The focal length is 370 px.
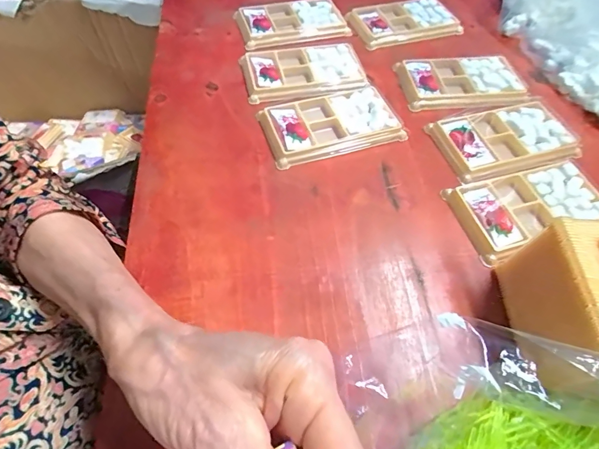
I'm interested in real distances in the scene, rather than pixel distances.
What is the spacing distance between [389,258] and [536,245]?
0.103m

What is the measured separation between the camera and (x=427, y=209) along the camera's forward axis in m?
0.338

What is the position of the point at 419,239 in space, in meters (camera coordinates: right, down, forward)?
(0.103, 0.013, 0.319)

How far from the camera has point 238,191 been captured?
339 millimetres

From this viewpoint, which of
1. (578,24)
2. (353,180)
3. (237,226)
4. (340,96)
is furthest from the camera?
(578,24)

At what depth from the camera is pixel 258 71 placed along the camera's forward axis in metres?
0.420

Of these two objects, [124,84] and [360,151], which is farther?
[124,84]

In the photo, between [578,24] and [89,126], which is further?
[89,126]

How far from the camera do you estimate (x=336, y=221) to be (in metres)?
0.330

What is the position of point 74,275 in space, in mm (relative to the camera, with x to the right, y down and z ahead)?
(-123, 28, 203)

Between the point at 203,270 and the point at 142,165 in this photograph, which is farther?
the point at 142,165

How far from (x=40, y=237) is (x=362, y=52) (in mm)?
418

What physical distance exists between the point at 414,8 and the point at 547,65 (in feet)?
0.619

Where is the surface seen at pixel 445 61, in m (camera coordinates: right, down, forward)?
(0.176, -0.198, 0.450)

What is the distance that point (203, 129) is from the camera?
0.380m

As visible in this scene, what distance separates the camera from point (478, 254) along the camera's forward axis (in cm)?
31.3

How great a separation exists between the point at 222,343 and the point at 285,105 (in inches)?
11.87

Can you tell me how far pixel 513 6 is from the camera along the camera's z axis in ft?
1.849

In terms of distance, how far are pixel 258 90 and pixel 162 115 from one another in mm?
104

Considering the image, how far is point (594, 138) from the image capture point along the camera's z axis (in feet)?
1.370

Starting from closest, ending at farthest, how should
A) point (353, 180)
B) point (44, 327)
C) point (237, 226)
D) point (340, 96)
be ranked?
point (44, 327) < point (237, 226) < point (353, 180) < point (340, 96)

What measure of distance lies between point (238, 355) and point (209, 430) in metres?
0.026

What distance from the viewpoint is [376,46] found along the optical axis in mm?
479
